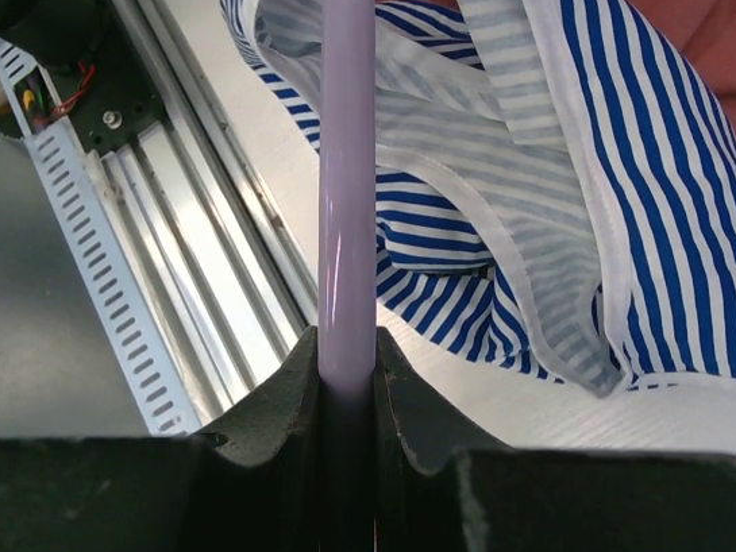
How far away from the viewer does the point at (291, 274) sit in millimeters? Answer in JSON.
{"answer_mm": 349}
Estimate depth: the point at (234, 249). Use millimeters. Answer in JSON.
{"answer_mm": 361}
What depth does the camera see the point at (340, 92) at in millimeters? Answer in JSON.
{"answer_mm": 106}
If you measured straight from the point at (234, 249) to the point at (291, 274) with a ruler, what would you get in millimeters? Answer in JSON.
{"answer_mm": 46}
Is it the point at (735, 180) or the point at (401, 420) that's closer to the camera? Answer in JSON.
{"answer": "point at (401, 420)"}
Roughly how far is the point at (735, 180) from the point at (643, 428) in the actual scene in millimeters? Answer in JSON.
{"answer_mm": 143}
Report the depth value at the point at (642, 6). Use millimeters. Answer in JSON.
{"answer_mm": 254}
please estimate depth for the point at (643, 428)
Use millimeters. Answer in JSON.
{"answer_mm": 287}
